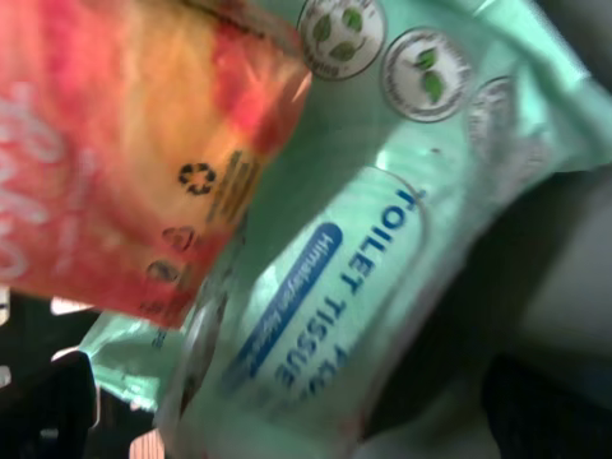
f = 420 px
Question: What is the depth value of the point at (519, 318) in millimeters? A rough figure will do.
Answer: 99 mm

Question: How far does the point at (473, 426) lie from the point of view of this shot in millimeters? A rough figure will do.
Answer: 106 mm

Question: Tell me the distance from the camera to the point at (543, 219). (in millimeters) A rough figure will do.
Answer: 95 mm

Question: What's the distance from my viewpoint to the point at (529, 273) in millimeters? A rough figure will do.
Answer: 97 mm

